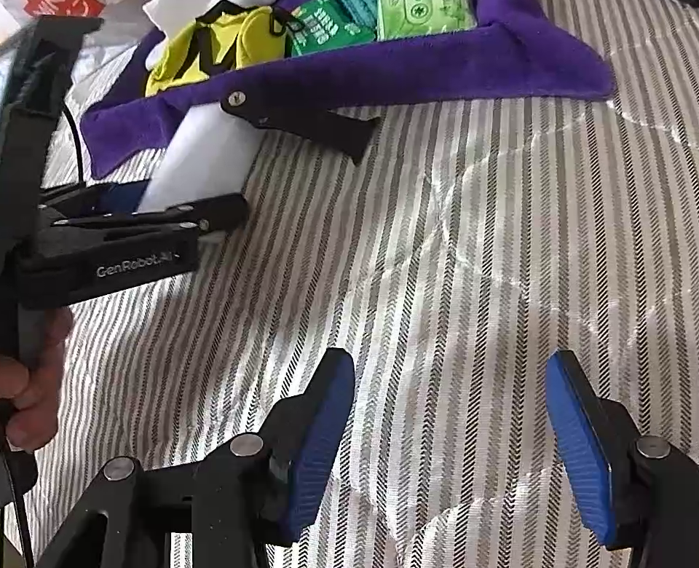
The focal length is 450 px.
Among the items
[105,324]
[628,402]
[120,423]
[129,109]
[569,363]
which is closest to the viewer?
[569,363]

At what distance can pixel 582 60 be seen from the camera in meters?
0.18

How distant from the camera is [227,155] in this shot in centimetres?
24.0

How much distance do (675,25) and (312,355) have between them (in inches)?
11.09

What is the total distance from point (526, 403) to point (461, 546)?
60 millimetres

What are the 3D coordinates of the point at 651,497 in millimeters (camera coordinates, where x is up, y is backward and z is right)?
(-38, -57, 48)

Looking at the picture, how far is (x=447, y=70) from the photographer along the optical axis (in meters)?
0.20

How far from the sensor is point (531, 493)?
0.14m

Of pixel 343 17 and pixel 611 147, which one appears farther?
pixel 343 17

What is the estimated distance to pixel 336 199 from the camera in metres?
0.22

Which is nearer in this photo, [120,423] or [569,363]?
[569,363]

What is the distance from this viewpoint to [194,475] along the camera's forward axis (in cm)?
8.2

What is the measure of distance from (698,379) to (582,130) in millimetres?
128

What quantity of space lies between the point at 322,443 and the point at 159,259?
0.12 metres

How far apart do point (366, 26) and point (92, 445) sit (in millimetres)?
309

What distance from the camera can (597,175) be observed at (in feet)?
0.57

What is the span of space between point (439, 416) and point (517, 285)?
60 mm

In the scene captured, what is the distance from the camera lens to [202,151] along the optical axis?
232 millimetres

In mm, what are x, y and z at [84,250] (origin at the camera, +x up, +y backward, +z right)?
(10, -149, -102)

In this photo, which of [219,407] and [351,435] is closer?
[351,435]

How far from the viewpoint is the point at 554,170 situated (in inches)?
7.14

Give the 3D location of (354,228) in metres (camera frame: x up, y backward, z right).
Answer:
(0.026, -0.213, 0.002)

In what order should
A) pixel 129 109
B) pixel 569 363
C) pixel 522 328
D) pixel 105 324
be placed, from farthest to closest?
pixel 129 109 > pixel 105 324 > pixel 522 328 > pixel 569 363
